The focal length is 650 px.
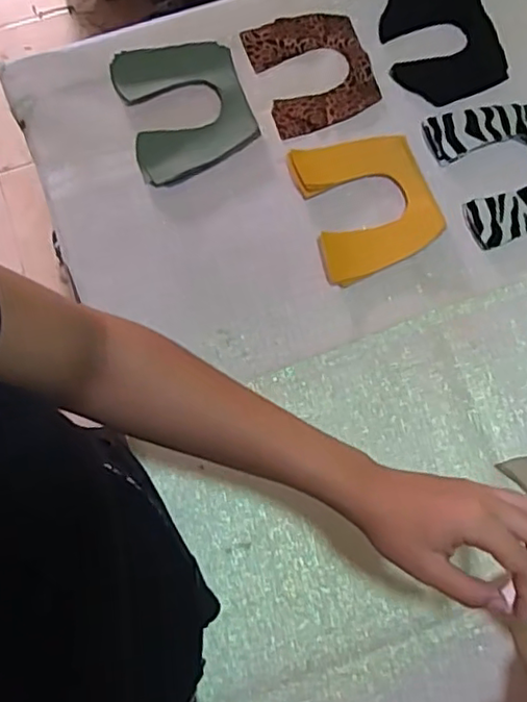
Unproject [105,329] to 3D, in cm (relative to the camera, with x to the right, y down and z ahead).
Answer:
(-9.9, -1.3, 40.3)

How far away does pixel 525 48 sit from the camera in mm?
733

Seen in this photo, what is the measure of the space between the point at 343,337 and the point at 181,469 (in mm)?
201

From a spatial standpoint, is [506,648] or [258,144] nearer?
[506,648]

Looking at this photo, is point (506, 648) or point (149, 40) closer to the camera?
point (506, 648)

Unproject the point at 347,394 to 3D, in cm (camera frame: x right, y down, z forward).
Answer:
(8.0, 4.1, 62.8)

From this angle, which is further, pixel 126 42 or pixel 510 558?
pixel 126 42

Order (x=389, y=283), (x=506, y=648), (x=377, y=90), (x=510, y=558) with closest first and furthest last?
(x=510, y=558) → (x=506, y=648) → (x=389, y=283) → (x=377, y=90)

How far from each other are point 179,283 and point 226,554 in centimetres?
26.5

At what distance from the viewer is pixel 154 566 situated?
1.562 ft

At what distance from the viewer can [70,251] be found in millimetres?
661

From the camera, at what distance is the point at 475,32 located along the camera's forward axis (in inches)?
28.81

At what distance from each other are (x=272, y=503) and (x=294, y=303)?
196 mm

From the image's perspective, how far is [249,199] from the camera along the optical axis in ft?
2.189

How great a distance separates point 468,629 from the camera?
1.874 feet

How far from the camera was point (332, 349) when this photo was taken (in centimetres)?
63.8

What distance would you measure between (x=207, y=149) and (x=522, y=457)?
438 millimetres

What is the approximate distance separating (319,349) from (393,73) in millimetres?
330

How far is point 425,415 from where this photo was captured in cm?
62.3

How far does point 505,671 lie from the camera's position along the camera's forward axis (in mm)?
564

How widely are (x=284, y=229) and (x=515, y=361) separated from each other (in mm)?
259

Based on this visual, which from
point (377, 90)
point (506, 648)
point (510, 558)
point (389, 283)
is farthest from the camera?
point (377, 90)

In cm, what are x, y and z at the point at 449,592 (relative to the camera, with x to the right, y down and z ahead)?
(11.4, 14.8, 40.6)
